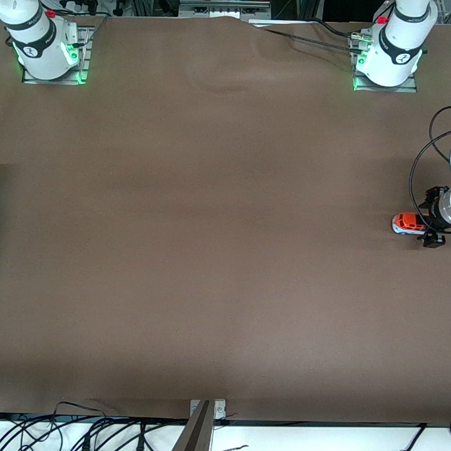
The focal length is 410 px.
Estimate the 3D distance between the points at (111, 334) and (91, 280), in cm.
14.9
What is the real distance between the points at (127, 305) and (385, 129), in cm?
88.6
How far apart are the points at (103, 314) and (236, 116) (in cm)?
66.7
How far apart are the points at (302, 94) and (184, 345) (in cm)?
80.3
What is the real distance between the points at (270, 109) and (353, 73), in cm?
29.2
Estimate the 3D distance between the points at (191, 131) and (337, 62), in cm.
51.4
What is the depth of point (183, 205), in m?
1.125
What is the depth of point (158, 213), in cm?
111.7
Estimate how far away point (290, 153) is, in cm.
117.4
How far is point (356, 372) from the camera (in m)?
0.984
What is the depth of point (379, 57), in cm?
117.2
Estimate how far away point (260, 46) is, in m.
1.257
